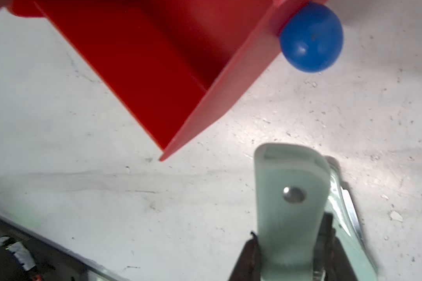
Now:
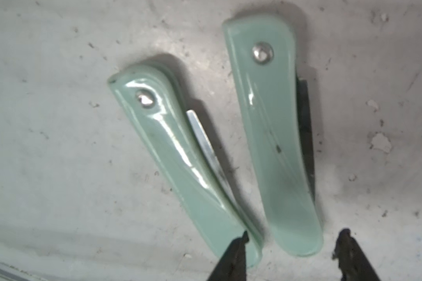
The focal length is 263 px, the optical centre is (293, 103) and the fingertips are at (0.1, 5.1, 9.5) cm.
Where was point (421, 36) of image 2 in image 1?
[397, 162]
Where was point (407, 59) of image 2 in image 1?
[395, 173]
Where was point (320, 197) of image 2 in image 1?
[371, 251]
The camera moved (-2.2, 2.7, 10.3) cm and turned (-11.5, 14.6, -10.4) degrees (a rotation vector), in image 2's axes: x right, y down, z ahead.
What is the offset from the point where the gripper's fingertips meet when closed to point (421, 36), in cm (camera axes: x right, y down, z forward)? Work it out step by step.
Same point in image 1: (397, 162)
Lens distortion: small
Without the rotation = (397, 162) rotated by (11.5, -14.6, 10.4) degrees = (317, 117)
Parallax in x = 317 − 421 = -104 px
Pixels from centre = 317 − 293 = 24 px
Depth = (focal length × move right − pixels from centre × move ahead) ÷ parallax = (263 × (-2.2) − 24 × 10.3) ÷ (-104) = (-578.6 − 247.2) ÷ (-104) = -825.8 ÷ (-104) = 7.9 cm
Right of the camera = (x − centre x) × depth ÷ focal length = (421 − 293) × 7.9 ÷ 263 = 3.8 cm
Down from the camera = (y − centre y) × depth ÷ focal length = (36 − 103) × 7.9 ÷ 263 = -2.0 cm
From the fingertips = (right, down, depth) − fingertips = (3.8, -2.0, 7.9) − (0.1, 5.1, 9.5) = (3.7, -7.1, -1.6) cm
Between the fingers? no
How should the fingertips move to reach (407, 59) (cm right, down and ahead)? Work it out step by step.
Same point in image 1: (395, 173)
Lens distortion: small
Without the rotation = (395, 173) rotated by (11.5, -14.6, 10.4) degrees = (313, 126)
Parallax in x = 313 − 407 = -94 px
Pixels from centre = 313 − 293 = 20 px
Depth = (focal length × move right − pixels from centre × move ahead) ÷ parallax = (263 × (-2.2) − 20 × 10.3) ÷ (-94) = (-578.6 − 206) ÷ (-94) = -784.6 ÷ (-94) = 8.3 cm
Right of the camera = (x − centre x) × depth ÷ focal length = (407 − 293) × 8.3 ÷ 263 = 3.6 cm
Down from the camera = (y − centre y) × depth ÷ focal length = (59 − 103) × 8.3 ÷ 263 = -1.4 cm
From the fingertips = (right, down, depth) − fingertips = (3.6, -1.4, 8.3) − (0.1, 5.1, 9.5) = (3.5, -6.5, -1.2) cm
Between the fingers? no
